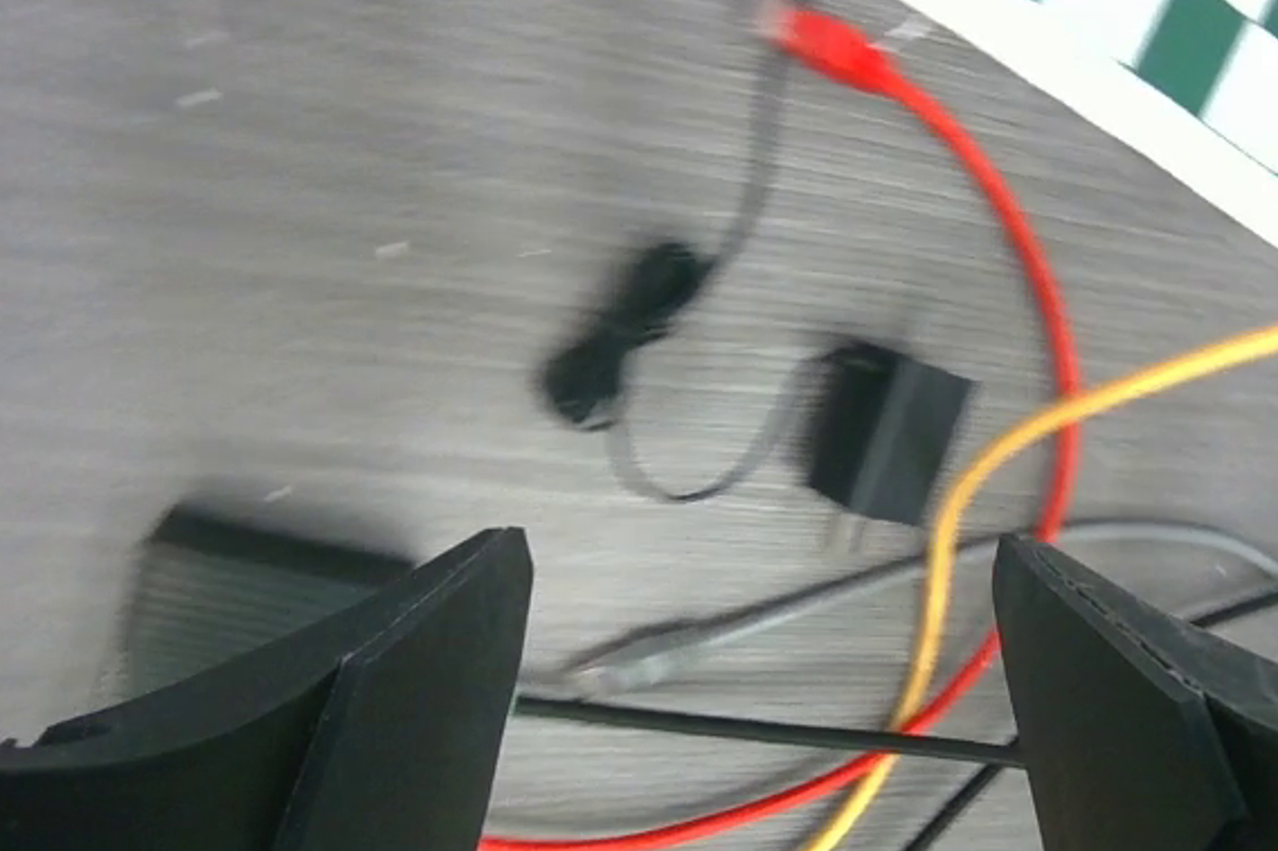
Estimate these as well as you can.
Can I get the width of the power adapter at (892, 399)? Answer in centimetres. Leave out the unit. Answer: 4.2
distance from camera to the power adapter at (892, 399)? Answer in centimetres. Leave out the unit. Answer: 28.4
